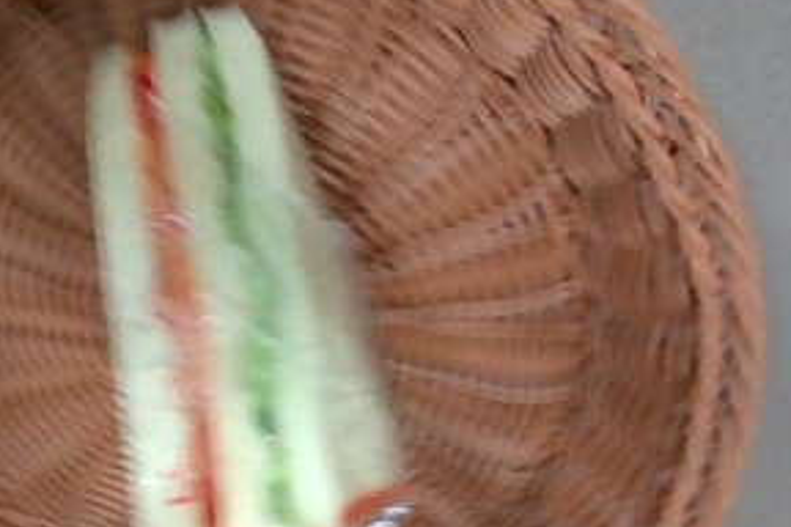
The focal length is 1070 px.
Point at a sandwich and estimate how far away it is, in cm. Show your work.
Pixel: (232, 347)
Endpoints: (109, 323), (357, 276)
Size in the image = sqrt((357 - 109)^2 + (323 - 276)^2) = 252 px
Actual size: about 6.6 cm
Depth = focal length * actual size / size in the image = 1070 * 6.6 / 252 = 28.0 cm
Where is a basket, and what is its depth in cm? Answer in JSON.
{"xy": [561, 182], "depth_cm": 29.5}
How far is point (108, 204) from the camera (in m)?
0.275
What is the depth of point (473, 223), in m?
0.306
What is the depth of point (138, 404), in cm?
26.3
